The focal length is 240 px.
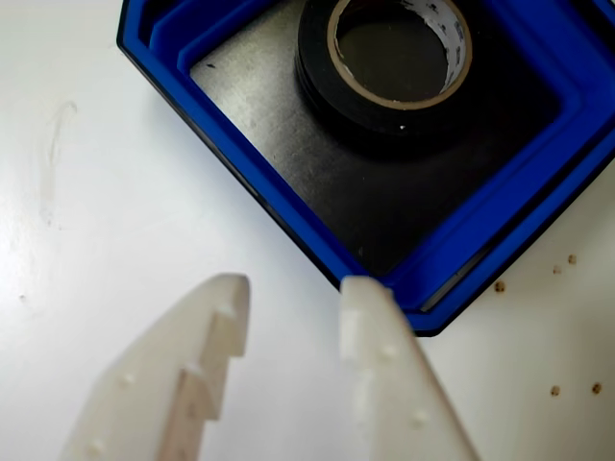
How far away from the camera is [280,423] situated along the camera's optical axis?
0.169 metres

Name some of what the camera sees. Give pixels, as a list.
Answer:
- tape roll (317, 82)
- blue box (289, 215)

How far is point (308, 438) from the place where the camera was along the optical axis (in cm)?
16.8

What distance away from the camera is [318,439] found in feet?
0.553

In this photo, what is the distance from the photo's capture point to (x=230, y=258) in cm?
16.7

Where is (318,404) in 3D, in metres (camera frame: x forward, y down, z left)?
(0.169, 0.125, -0.013)

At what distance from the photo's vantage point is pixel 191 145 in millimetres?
167

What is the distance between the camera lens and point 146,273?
0.166 m

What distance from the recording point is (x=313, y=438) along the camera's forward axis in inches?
6.63

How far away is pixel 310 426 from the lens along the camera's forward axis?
0.554 ft
